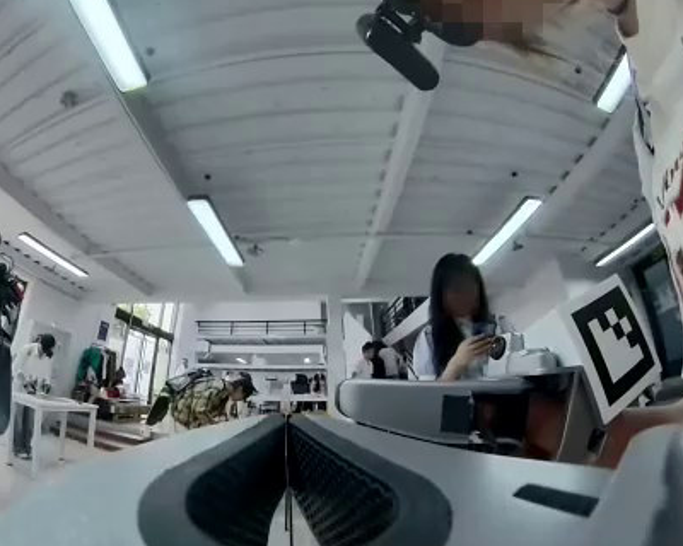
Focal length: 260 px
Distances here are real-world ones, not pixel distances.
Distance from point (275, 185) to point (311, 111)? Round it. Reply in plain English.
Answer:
The distance separating point (311, 111) and point (275, 185) is roughly 0.8 m.
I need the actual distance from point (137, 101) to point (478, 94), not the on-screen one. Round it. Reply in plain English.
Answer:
In the real scene, point (137, 101) and point (478, 94) are separated by 2.4 m, point to point.
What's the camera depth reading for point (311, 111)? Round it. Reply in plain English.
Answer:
The z-distance from the camera to point (311, 111) is 1.7 m.
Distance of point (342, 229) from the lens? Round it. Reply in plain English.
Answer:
Along the camera's viewing axis, point (342, 229) is 3.1 m out.
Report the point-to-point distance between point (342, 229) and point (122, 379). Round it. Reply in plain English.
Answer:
The vector from point (342, 229) to point (122, 379) has a length of 5.6 m.
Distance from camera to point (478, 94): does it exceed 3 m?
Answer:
No
